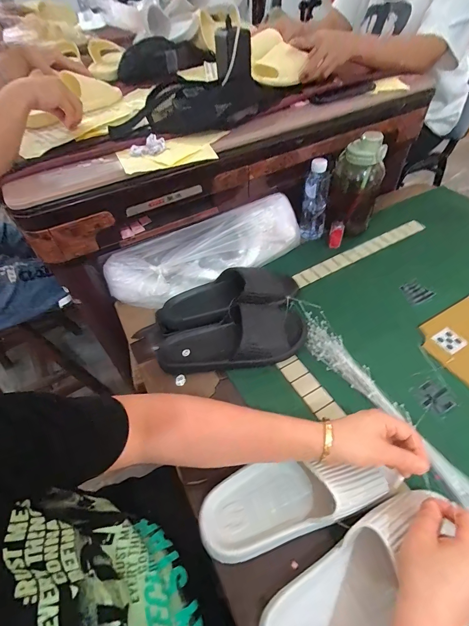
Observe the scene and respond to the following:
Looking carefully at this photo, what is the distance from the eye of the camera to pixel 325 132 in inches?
26.80

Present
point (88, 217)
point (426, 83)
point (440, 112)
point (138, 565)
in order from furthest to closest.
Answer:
point (440, 112), point (426, 83), point (88, 217), point (138, 565)

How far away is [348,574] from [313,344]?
1.055ft

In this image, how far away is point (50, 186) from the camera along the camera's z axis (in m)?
0.481

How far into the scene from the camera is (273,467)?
16.73 inches

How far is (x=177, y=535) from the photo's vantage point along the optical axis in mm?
506

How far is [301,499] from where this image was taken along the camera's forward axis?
39.9cm

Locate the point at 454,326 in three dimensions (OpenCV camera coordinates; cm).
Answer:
(41.7, 2.6, 59.7)

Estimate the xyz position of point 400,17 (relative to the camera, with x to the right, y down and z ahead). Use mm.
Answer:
(507, -899, 961)

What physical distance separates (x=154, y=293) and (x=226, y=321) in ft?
0.547

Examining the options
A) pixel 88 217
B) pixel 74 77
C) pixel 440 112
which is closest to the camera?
pixel 88 217

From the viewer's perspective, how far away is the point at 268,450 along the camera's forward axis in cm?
37.2

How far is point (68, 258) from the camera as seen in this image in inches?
21.55

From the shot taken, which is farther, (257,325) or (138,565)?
(257,325)

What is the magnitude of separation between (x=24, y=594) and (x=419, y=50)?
1.240m

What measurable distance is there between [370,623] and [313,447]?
170 millimetres

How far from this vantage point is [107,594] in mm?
262

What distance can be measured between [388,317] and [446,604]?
0.448 m

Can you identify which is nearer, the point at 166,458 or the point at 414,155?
the point at 166,458

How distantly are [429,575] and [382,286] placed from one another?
515 mm

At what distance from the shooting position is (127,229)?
23.10 inches

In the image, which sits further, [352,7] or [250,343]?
[352,7]

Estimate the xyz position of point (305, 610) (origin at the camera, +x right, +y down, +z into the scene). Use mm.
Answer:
(75, 310, 329)
